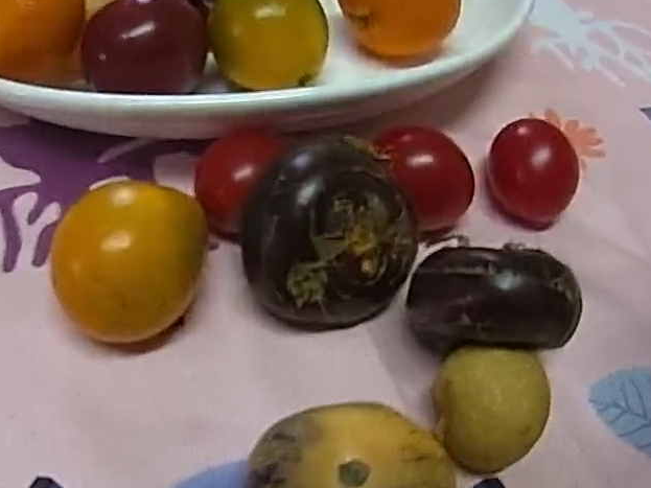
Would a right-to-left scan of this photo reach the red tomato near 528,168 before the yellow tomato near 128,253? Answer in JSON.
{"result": "yes"}
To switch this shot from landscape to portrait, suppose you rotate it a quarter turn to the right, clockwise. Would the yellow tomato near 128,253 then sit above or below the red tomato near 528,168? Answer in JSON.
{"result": "above"}
